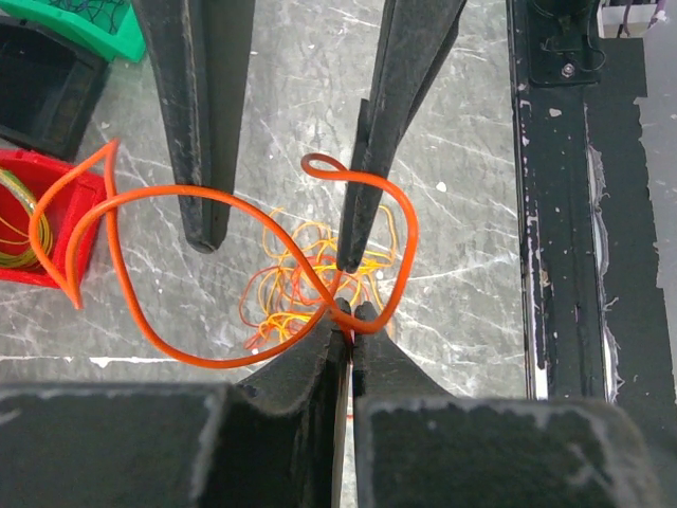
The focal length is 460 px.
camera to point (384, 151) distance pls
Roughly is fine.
I'd estimate 9 centimetres.
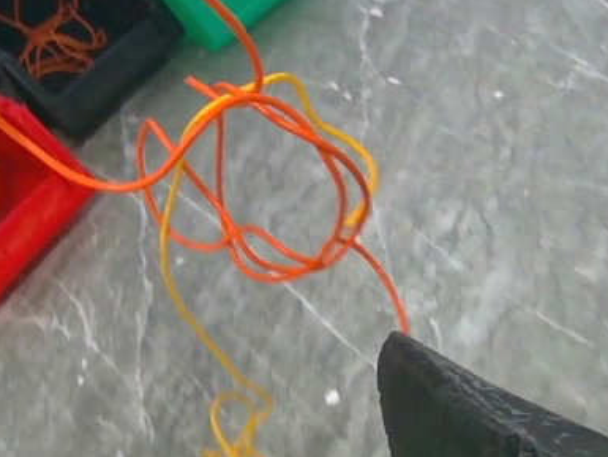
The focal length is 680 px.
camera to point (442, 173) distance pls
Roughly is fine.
I'd estimate 42 centimetres.
